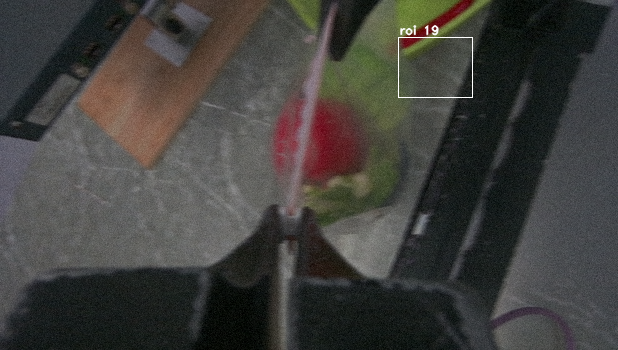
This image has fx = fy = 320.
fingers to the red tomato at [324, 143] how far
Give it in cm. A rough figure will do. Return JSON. {"estimate_cm": 5}
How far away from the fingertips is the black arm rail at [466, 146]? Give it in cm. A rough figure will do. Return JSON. {"estimate_cm": 34}
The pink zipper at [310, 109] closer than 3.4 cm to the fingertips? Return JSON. {"estimate": false}
